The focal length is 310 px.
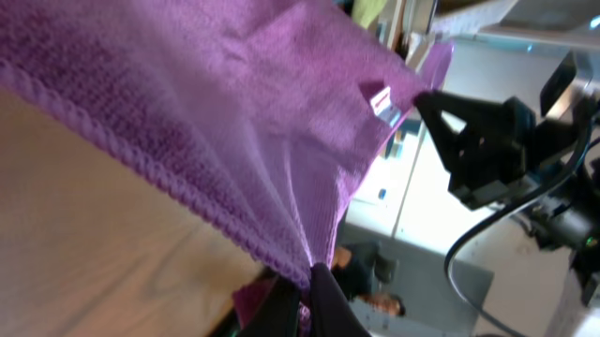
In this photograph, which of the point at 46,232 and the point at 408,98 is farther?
the point at 408,98

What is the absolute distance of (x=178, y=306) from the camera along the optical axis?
350 millimetres

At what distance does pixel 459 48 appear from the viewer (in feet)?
8.909

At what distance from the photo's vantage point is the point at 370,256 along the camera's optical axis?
2.203 m

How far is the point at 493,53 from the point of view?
8.665ft

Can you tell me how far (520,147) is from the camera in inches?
9.66

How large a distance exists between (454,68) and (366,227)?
2.067 meters

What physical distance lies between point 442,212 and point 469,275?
0.704 m

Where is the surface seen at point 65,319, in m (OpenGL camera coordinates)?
(-0.174, -0.111, -0.221)

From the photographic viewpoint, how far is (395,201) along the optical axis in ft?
12.104

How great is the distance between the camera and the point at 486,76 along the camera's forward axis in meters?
2.739

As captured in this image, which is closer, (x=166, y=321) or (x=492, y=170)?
(x=492, y=170)

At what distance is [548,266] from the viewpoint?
284.0cm

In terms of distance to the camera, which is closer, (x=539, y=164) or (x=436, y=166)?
(x=539, y=164)

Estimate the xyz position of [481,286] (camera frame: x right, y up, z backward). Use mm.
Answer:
(1854, -1223, -3126)

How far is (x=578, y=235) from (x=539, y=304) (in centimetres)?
356.3

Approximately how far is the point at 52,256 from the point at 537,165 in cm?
36.3
